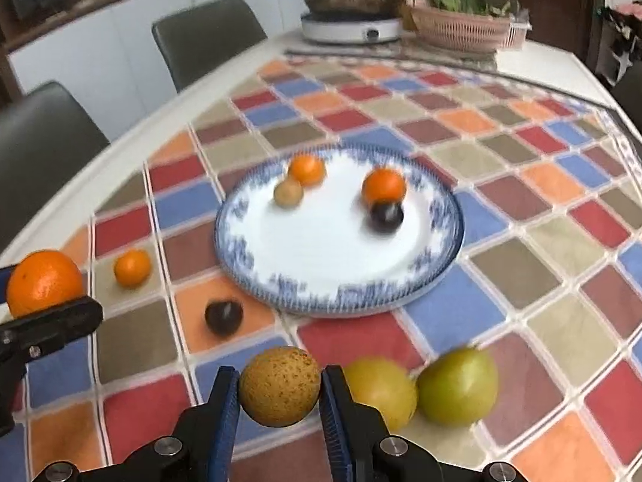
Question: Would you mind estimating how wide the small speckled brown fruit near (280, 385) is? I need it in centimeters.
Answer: I'd put it at 2.5 centimeters.

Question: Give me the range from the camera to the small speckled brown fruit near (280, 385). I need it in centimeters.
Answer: Looks like 10.7 centimeters.

